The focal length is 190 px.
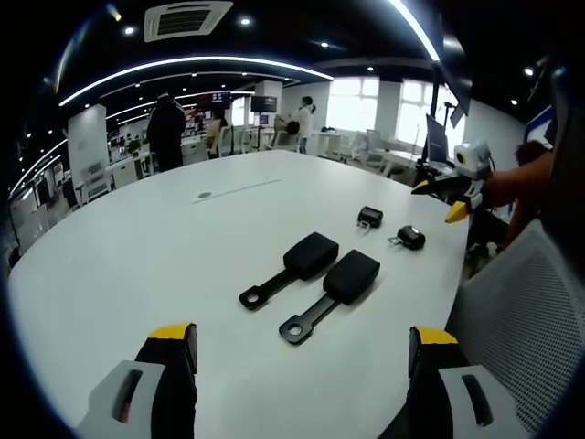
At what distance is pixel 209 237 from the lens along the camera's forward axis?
32.6 centimetres

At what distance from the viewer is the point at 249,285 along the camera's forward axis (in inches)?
9.54

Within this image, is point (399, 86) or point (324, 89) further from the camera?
point (324, 89)

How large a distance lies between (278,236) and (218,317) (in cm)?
18.1

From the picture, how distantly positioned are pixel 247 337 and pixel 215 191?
44.9 centimetres

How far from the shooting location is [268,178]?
615 mm

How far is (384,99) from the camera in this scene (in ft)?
11.309

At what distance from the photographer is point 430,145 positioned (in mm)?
623

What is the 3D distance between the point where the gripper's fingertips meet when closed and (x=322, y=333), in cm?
9.3

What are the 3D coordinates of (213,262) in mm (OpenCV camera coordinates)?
(-135, 42, 273)

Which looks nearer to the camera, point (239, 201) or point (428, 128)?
point (239, 201)

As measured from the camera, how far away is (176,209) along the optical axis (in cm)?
41.2

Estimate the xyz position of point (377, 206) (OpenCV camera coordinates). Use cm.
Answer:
(20.3, -7.5, 48.3)

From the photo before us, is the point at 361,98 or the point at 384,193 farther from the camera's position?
the point at 361,98

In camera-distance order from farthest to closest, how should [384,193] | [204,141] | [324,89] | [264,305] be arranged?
[324,89] > [204,141] > [384,193] > [264,305]

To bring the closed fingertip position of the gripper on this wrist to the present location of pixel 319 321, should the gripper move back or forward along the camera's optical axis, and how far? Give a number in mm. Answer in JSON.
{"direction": "forward", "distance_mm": 90}

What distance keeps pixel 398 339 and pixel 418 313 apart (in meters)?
0.055

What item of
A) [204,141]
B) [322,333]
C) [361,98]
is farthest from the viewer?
[361,98]

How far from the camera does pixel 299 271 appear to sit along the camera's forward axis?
25.3cm

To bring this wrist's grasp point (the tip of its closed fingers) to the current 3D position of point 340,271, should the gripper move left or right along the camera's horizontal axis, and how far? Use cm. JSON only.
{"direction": "right", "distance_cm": 4.6}

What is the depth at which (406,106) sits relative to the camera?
3.191 metres

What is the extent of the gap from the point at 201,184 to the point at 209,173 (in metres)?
0.128

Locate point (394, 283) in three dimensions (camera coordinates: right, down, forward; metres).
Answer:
(0.137, 0.072, 0.257)

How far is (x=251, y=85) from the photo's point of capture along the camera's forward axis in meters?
4.909

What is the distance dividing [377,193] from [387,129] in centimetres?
426.6

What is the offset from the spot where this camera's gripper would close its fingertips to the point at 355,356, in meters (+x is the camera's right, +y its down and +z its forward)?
(0.052, 0.068, 0.052)

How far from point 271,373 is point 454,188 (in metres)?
0.457
